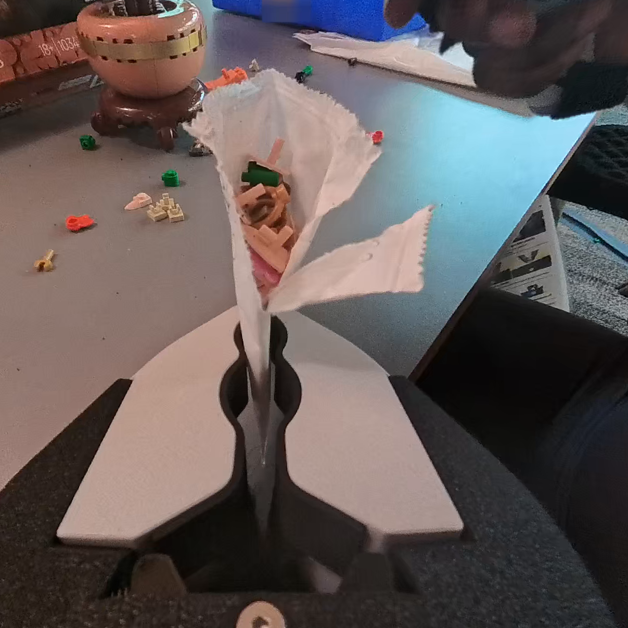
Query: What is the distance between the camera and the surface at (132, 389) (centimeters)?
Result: Around 8.7 cm.
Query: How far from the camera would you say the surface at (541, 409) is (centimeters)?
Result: 31.2 cm, roughly.
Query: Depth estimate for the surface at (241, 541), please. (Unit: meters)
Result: 0.122 m from the camera.
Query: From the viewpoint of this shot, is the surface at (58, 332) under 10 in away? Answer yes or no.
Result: yes
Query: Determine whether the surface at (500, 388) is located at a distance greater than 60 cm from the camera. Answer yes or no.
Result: no
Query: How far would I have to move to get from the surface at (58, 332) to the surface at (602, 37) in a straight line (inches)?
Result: Estimated: 9.9 in.
